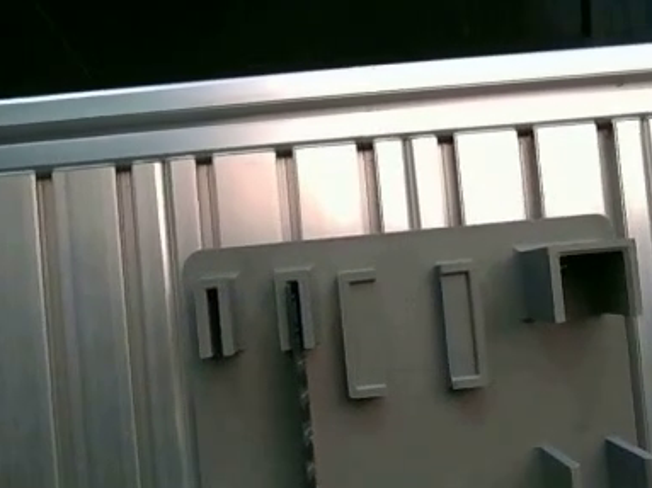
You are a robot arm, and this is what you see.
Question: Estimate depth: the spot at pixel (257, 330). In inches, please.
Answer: 12.6 in.

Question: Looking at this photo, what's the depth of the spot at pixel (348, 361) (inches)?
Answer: 12.2 in.

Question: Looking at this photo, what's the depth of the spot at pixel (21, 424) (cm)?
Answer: 32.1 cm.

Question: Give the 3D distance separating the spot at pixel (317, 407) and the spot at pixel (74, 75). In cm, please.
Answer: 101.3 cm.

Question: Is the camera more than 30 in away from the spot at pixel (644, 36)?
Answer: Yes.

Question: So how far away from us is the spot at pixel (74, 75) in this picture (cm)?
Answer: 115.9 cm.

